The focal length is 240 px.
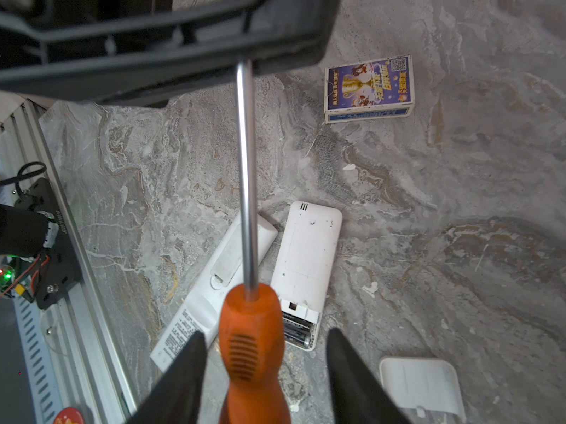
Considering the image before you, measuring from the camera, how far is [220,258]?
24.8 cm

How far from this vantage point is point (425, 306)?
221mm

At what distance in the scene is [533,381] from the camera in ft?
0.642

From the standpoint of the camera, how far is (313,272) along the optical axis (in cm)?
23.0

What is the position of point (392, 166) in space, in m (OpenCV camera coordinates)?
(0.112, -0.044, 0.256)

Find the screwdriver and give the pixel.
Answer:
[247, 176]

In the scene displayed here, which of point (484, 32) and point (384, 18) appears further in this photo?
point (384, 18)

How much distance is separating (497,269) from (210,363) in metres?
0.278

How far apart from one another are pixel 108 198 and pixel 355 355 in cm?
38.2

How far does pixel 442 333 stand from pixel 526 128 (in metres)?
0.193

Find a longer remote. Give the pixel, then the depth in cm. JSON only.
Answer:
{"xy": [212, 278], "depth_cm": 24.5}

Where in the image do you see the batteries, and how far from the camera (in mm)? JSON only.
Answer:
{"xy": [295, 332], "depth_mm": 227}

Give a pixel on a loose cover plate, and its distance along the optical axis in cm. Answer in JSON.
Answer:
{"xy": [421, 384], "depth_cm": 20.6}

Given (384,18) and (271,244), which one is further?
(384,18)

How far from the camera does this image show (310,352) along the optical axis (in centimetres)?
23.1

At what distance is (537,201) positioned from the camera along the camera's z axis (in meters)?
0.224

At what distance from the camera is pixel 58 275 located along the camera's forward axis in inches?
11.95

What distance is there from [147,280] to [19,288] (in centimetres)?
21.0

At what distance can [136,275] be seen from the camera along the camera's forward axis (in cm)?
28.8

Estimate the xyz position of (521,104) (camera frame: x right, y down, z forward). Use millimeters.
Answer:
(227, -97, 246)

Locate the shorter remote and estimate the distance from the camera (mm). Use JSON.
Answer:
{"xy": [307, 253], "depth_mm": 235}

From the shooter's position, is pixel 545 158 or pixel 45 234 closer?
pixel 545 158
